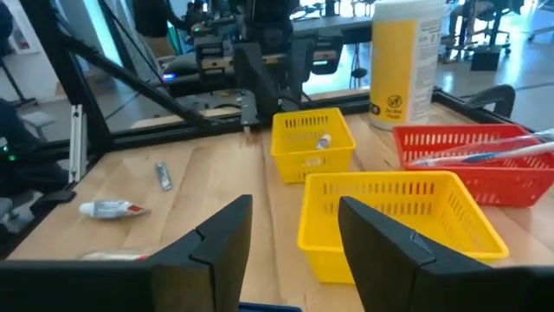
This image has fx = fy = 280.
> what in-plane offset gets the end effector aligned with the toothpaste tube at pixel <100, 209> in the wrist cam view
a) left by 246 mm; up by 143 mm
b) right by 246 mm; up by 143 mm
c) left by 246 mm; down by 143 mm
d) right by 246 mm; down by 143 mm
c)
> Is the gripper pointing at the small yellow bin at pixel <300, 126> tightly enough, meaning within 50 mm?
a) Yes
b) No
b)
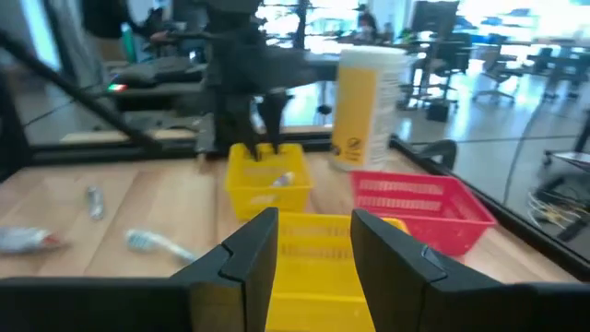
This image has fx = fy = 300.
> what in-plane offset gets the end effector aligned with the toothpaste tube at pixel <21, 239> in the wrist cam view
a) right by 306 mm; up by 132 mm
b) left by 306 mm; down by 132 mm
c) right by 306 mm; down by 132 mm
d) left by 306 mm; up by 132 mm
b)
